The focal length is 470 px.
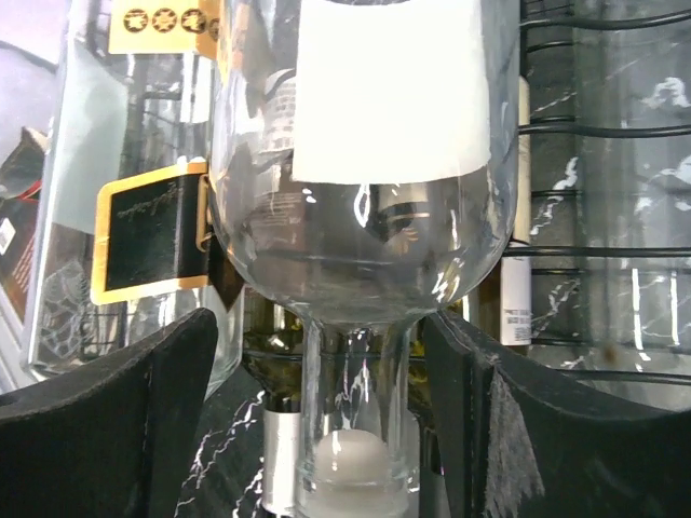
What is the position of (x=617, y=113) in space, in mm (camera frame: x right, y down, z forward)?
(148, -79, 253)

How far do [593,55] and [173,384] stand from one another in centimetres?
27.4

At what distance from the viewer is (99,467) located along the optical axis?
0.08 meters

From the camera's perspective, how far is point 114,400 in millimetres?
83

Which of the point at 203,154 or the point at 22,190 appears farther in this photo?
the point at 22,190

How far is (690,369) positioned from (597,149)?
123 millimetres

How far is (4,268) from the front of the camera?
46.6 centimetres

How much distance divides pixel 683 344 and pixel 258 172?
23.1 centimetres

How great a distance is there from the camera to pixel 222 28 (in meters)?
0.14

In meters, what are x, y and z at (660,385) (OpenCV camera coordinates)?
(0.160, 0.064, 0.235)

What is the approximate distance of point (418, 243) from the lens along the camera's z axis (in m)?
0.12

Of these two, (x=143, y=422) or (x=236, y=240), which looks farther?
(x=236, y=240)

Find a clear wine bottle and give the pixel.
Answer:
(373,163)

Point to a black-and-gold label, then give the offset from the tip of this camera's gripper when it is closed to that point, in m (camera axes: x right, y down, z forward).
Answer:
(146, 232), offset (-0.058, -0.028, 0.006)

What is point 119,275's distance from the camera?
15.4 cm

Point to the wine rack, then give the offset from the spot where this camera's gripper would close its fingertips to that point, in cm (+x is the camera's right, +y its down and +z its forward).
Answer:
[642,133], offset (16.5, -8.6, 9.7)

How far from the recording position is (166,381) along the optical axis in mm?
107

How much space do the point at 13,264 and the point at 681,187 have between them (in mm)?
547

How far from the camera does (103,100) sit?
6.51 inches
